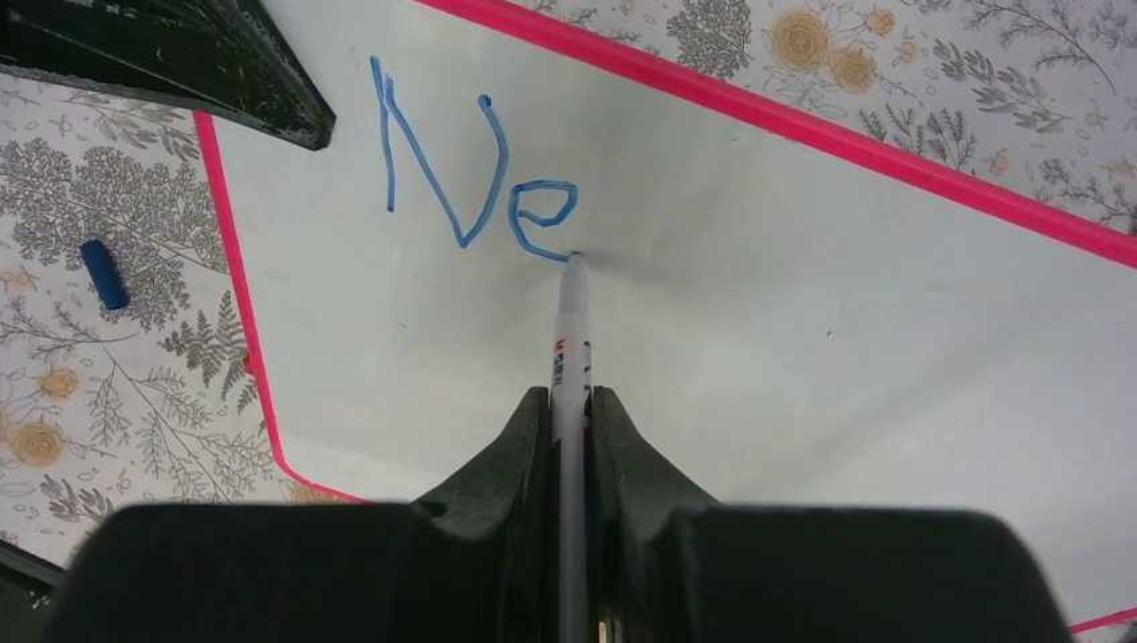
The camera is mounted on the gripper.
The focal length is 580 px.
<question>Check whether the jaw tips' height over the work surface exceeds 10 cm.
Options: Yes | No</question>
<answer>Yes</answer>
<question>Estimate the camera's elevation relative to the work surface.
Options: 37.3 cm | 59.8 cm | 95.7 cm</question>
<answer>37.3 cm</answer>
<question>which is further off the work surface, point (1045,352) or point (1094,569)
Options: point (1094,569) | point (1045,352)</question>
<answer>point (1045,352)</answer>
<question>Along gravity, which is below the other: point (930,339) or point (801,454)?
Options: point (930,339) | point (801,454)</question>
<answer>point (801,454)</answer>
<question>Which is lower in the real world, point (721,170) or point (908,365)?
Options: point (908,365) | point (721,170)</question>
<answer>point (908,365)</answer>
